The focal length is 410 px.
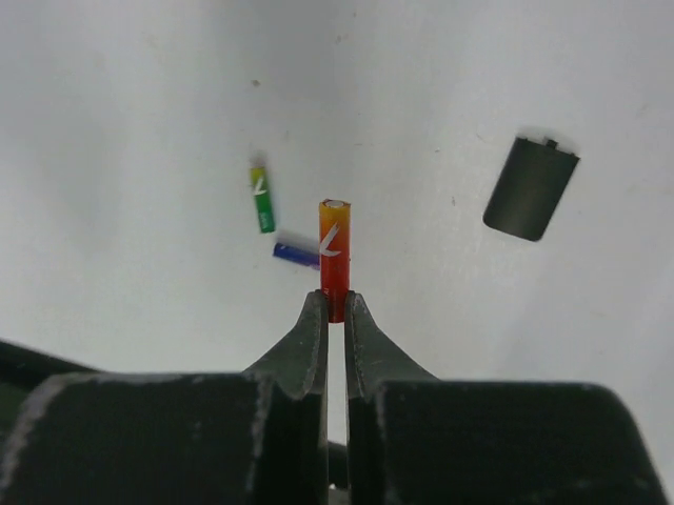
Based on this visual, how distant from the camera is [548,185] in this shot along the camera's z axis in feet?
0.800

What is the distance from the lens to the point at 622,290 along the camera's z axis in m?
0.262

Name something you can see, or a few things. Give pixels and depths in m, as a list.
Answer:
- red-orange battery (334, 254): 0.136 m
- small black battery cover (532, 186): 0.246 m

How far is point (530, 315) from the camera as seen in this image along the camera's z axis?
0.902 feet

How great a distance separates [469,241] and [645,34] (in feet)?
0.475

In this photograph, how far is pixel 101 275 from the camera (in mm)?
309

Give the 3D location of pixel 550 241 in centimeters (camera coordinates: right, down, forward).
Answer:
(13.2, -0.9, 25.9)

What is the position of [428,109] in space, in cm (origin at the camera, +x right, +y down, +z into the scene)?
(5.2, -8.7, 24.5)

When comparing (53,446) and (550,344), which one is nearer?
(53,446)

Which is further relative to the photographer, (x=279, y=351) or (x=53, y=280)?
(x=53, y=280)

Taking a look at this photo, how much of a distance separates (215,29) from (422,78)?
128 millimetres

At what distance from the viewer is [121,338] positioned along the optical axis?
0.324m

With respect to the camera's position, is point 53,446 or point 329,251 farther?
point 329,251

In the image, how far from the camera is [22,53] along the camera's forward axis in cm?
26.6

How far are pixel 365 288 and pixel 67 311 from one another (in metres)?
0.238

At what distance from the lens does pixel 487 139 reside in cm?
24.6

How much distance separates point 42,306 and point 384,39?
324 mm

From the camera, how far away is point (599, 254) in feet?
0.844
